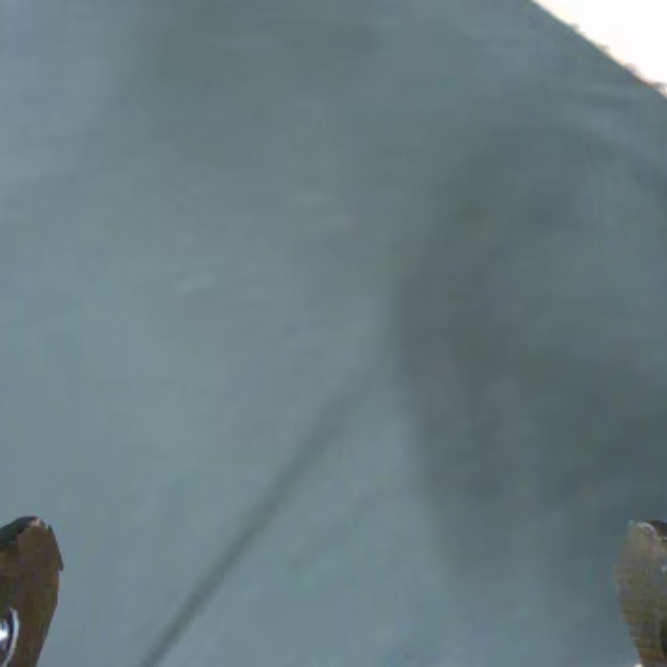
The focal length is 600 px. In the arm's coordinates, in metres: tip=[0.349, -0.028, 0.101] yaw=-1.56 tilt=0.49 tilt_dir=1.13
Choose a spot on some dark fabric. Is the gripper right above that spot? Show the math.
Dark fabric: at (373, 314)
Going straight down, the gripper lands at: (489, 375)
Offset right in the picture ≈ -0.040 m
Offset up in the picture ≈ 0.016 m
Picture right, in the arm's axes = (cos(yaw), sin(yaw)) = (cos(-1.56), sin(-1.56)) = (0.011, -1.000)
Picture up, in the arm's axes = (-sin(yaw), cos(yaw)) = (1.000, 0.011)
Move = offset right × picture right + offset up × picture up = -0.040 × (0.011, -1.000) + 0.016 × (1.000, 0.011) = (0.016, 0.040) m
New position = tip + move = (0.349, -0.028) + (0.016, 0.040) = (0.365, 0.012) m
Distance to move = √(0.016² + 0.040²) = 0.043 m
Lined up (within 0.02 m)? 0.043 ≥ 0.02, so no
